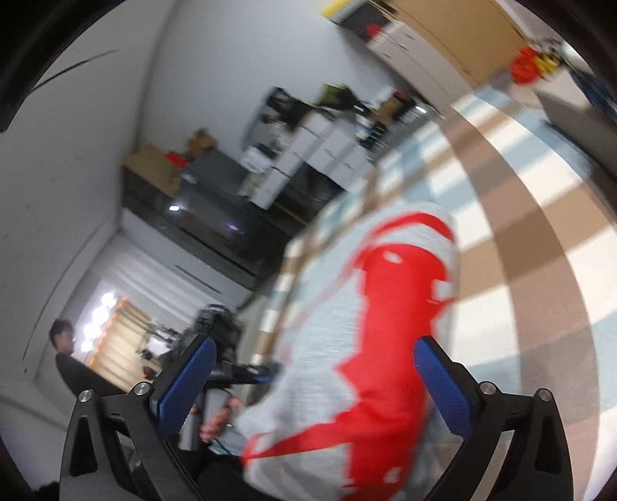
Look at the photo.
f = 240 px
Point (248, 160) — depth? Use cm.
150.3 cm
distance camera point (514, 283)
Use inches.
5.7 in
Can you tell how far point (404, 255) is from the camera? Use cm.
17.9 cm
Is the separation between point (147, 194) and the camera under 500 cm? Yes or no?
Yes
